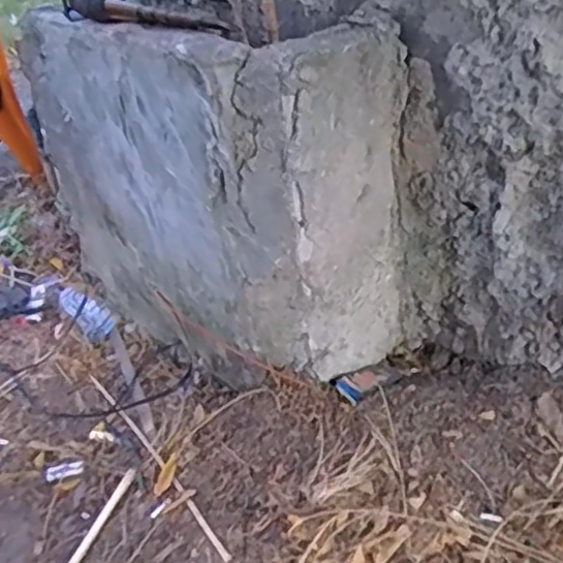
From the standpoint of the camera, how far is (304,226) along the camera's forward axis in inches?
38.75

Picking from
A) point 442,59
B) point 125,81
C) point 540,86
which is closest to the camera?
point 540,86

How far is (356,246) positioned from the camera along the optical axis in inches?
42.20

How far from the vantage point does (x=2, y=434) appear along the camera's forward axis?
1.269 meters

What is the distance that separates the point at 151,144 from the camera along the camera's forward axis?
42.11 inches

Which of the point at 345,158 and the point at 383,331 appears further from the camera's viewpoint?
the point at 383,331

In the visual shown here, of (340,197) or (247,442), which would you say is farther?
(247,442)

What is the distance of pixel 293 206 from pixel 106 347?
607 millimetres

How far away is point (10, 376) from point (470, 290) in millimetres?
870

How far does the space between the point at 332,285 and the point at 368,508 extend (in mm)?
314

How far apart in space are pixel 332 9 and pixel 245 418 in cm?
64.5

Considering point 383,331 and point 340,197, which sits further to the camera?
point 383,331

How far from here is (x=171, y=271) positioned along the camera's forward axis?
1.242 meters

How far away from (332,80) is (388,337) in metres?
0.482

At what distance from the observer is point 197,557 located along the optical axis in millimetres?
1002

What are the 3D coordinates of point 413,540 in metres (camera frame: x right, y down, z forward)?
(0.173, 0.336, 0.948)

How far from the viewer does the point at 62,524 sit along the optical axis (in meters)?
1.084

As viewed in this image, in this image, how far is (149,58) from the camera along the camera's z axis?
997 mm

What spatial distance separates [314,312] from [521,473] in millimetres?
358

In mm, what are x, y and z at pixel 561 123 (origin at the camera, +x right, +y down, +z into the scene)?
(339, -192, 848)

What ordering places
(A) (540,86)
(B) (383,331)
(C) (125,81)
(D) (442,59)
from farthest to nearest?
(B) (383,331) > (C) (125,81) > (D) (442,59) > (A) (540,86)

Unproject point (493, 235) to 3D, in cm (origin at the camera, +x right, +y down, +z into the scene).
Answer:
(29.6, -6.6, 99.1)

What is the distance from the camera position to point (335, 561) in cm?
94.4
